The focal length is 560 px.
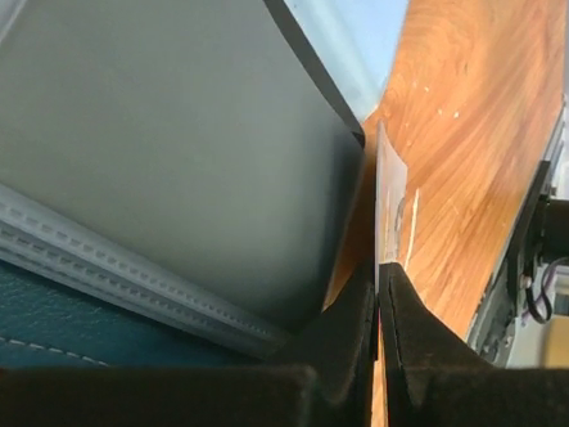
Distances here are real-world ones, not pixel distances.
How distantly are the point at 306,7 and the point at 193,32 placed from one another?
3.7cm

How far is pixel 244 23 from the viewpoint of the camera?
3.70 inches

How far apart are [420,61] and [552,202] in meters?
0.345

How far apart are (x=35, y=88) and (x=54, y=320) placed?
0.030 m

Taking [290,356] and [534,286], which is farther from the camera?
[534,286]

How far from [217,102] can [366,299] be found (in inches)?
1.94

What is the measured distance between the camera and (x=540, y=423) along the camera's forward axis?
30 mm

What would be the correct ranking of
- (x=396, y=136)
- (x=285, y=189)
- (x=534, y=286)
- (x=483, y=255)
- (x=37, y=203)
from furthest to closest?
(x=534, y=286)
(x=483, y=255)
(x=396, y=136)
(x=285, y=189)
(x=37, y=203)

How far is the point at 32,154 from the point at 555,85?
2.103 feet

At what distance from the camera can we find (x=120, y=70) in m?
0.075

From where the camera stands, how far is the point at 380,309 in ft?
0.361

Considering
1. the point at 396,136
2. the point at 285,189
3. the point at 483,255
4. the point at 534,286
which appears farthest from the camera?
the point at 534,286

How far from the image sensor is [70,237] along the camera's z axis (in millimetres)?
71

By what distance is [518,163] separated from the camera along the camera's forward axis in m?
0.418

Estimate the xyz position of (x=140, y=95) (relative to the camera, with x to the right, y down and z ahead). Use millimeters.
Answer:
(-19, -16, 78)

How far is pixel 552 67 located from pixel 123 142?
0.594 m

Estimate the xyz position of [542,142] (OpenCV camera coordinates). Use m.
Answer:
(0.265, -0.073, 0.534)

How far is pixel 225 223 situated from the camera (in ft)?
0.317

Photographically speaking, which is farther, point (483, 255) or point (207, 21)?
point (483, 255)

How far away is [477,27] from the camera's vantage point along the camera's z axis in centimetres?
27.1

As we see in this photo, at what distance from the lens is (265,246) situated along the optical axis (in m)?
0.107

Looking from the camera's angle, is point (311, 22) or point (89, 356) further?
point (311, 22)

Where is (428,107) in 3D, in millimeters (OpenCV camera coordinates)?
(58, -43, 217)
